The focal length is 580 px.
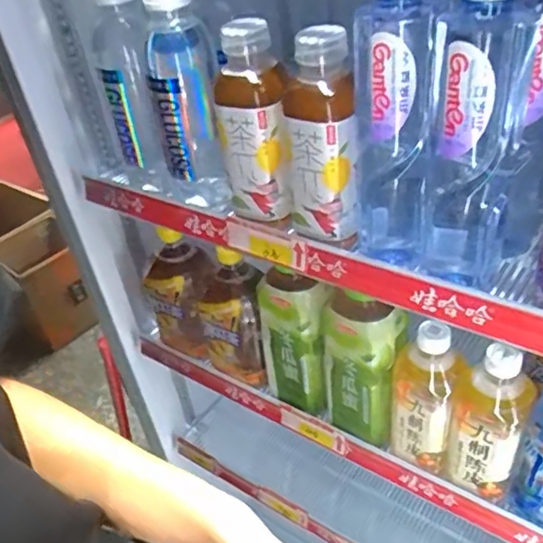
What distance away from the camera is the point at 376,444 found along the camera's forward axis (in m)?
0.645

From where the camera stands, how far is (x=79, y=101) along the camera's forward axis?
0.699m

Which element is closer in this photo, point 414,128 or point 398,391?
point 414,128

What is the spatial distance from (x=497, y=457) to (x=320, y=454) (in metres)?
0.478

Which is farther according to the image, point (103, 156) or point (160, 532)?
point (103, 156)

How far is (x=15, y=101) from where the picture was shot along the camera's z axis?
26.00 inches

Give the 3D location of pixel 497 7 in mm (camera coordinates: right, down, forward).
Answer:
(138, -160, 366)

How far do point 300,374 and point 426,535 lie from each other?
1.718ft

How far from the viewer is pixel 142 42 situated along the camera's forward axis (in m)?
0.573

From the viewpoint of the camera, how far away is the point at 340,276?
51.6 centimetres

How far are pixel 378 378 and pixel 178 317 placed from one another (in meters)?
0.297

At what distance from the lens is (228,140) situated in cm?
54.1

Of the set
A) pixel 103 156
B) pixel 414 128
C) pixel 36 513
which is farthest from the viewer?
pixel 103 156

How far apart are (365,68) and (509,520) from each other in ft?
1.483

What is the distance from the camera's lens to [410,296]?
1.571 ft

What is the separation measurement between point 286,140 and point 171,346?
15.91 inches

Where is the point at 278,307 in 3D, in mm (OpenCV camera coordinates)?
(7, 40, 623)

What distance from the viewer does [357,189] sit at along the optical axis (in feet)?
1.680

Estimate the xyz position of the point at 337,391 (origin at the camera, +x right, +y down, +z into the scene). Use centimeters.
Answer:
(7.3, 13.4, 63.3)

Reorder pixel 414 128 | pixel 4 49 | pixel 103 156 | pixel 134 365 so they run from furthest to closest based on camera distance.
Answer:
pixel 134 365 > pixel 103 156 > pixel 4 49 > pixel 414 128

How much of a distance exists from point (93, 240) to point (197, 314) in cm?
17.9

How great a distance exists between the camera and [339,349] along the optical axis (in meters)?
0.597

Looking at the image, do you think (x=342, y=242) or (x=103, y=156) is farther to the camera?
(x=103, y=156)
